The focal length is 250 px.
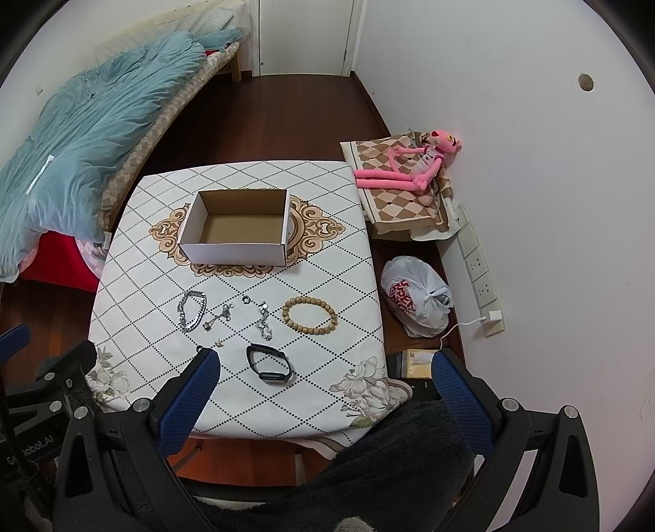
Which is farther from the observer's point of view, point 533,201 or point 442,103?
point 442,103

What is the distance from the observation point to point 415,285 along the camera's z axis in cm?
75.8

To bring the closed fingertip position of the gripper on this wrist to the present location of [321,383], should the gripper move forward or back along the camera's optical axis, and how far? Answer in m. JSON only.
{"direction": "forward", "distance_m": 0.229}

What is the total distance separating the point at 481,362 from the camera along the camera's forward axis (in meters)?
0.662

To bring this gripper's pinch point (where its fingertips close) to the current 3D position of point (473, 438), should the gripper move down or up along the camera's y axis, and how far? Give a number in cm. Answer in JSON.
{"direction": "down", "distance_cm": 2.0}

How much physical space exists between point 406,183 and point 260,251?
2.261ft

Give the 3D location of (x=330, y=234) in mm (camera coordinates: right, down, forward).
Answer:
(9, -83, 476)

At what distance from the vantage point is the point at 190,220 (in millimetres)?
393

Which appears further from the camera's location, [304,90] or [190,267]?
[304,90]

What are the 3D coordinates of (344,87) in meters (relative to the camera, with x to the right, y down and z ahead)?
(0.162, -1.674, 1.745)

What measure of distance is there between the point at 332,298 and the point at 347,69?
2.466 metres

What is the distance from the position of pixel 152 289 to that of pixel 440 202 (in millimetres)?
908

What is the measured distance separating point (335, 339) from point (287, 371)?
0.091 m

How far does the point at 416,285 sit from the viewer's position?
0.765m

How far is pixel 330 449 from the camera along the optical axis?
346mm

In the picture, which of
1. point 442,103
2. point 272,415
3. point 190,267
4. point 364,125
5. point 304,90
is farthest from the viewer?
point 304,90

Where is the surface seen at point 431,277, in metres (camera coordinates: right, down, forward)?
(0.351, -0.002, 0.785)

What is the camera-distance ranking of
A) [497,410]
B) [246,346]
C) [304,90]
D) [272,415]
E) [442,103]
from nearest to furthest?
[497,410], [272,415], [246,346], [442,103], [304,90]

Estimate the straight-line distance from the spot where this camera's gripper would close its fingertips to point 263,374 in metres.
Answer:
0.259

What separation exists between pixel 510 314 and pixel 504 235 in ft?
0.719

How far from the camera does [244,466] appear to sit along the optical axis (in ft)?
1.985

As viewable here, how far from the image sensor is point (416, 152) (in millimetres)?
837

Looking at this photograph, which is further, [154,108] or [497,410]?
[154,108]

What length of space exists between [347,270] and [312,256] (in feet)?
0.219

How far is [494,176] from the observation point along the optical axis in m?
0.564

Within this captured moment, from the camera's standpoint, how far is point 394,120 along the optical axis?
1.203 m

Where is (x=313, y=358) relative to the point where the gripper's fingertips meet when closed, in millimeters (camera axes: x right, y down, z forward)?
(-19, 86, 246)
